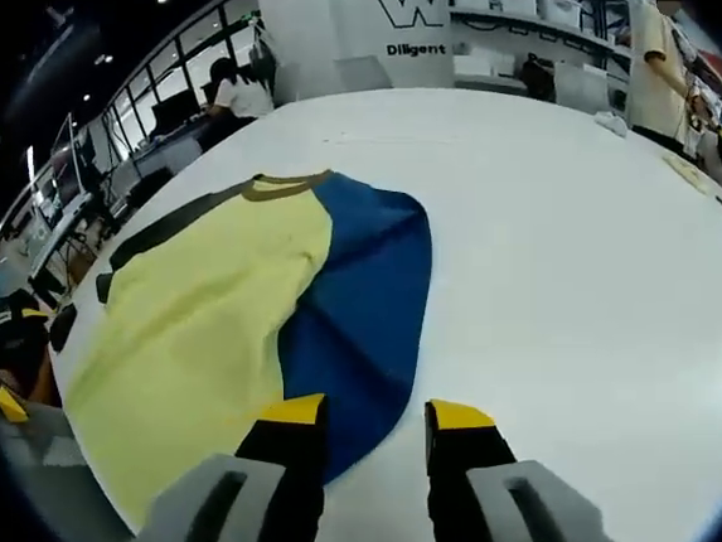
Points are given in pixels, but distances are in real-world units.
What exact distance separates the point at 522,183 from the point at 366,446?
30.7 centimetres

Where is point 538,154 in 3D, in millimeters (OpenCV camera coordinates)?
(271, -183, 315)

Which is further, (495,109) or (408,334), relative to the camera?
(495,109)

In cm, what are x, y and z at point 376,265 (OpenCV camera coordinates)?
(1.1, -0.4, 19.9)

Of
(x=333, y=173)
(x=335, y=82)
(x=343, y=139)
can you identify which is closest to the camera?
(x=333, y=173)

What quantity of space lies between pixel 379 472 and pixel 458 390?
6.3cm

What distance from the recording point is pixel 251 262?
228 millimetres

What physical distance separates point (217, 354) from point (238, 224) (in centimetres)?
16.3

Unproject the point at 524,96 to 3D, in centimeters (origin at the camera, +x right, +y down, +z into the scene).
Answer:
(116.0, -128.0, 134.0)

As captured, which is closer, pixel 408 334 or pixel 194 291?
pixel 408 334

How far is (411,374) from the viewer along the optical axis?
0.448ft

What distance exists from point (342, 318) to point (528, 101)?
3.015 ft

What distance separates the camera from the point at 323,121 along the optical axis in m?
0.564

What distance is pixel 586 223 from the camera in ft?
0.659

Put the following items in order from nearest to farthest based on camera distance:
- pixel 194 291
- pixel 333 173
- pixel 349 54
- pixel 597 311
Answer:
pixel 597 311 < pixel 194 291 < pixel 333 173 < pixel 349 54

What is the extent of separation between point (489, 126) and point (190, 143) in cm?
211.5

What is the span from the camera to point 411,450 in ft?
0.371

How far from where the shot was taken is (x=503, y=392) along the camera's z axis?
12.3 cm

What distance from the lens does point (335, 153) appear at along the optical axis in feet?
1.275

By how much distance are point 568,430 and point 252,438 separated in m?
0.159

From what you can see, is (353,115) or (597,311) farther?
(353,115)

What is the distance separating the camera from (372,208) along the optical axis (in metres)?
0.252

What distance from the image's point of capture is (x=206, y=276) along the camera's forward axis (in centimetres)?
23.0
